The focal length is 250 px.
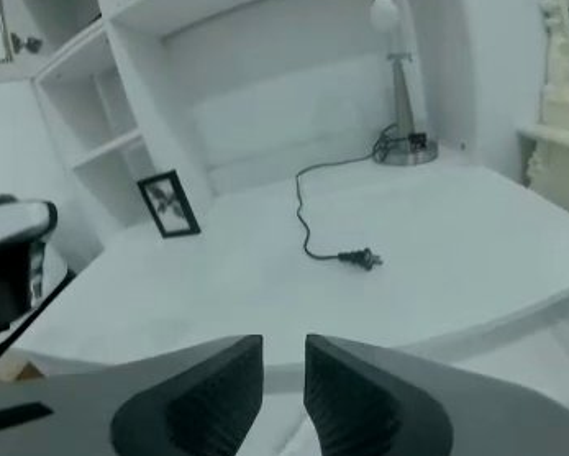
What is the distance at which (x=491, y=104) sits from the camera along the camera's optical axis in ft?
1.962

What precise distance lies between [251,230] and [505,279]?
1.341 ft

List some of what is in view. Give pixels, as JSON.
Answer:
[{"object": "open drawer", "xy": [563, 364]}]

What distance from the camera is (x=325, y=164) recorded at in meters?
0.695

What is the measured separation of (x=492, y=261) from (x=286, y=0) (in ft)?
2.387

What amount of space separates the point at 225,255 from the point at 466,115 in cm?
58.5

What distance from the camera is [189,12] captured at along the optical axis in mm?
459

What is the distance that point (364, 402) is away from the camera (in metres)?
0.069

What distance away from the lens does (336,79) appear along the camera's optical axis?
1.975 ft

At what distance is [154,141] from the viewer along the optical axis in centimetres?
48.7

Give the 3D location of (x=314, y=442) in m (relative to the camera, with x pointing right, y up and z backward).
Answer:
(0.035, -0.254, -0.243)

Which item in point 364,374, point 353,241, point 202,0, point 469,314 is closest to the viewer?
point 364,374

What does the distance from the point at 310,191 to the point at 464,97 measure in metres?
0.408

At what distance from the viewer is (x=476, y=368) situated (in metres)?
0.244

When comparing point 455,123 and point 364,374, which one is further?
point 455,123

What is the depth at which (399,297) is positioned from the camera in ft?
0.812

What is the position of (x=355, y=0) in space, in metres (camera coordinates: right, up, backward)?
(0.187, 0.595, -0.493)

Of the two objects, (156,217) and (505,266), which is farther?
(156,217)
